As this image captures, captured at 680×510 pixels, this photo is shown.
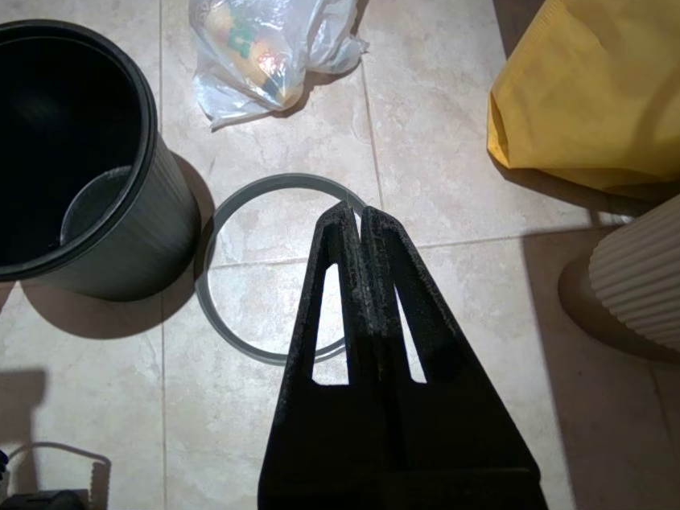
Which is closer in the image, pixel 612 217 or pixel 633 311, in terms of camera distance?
pixel 633 311

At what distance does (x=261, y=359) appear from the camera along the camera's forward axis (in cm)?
66.4

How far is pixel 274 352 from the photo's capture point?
0.668m

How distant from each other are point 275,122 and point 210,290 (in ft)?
0.847

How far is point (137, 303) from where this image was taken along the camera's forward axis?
2.243ft

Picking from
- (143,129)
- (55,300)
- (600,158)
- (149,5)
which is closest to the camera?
(143,129)

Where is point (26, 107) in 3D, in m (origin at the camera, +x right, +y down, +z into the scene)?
(-0.350, -0.165, 0.561)

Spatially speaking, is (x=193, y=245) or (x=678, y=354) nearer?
(x=678, y=354)

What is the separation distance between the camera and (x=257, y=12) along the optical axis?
705mm

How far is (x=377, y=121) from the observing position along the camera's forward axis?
74.6 cm

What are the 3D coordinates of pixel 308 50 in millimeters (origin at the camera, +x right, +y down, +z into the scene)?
(-44, -277, 696)

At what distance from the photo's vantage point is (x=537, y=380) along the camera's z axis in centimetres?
65.9

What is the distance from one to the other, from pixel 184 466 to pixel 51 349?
0.235 meters

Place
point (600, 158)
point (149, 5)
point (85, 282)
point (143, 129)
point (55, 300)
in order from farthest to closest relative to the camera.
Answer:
1. point (149, 5)
2. point (55, 300)
3. point (600, 158)
4. point (85, 282)
5. point (143, 129)

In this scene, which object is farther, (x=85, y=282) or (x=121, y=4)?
(x=121, y=4)

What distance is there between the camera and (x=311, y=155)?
0.734 m

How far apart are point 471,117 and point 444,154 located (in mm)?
73

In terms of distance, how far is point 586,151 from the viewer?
1.976ft

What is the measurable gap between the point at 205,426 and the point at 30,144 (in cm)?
40.1

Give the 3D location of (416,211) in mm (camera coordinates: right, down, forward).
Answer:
(103, -59, 714)

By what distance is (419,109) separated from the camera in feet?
2.462

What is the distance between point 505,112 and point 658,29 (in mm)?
228

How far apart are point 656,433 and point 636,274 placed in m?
0.250
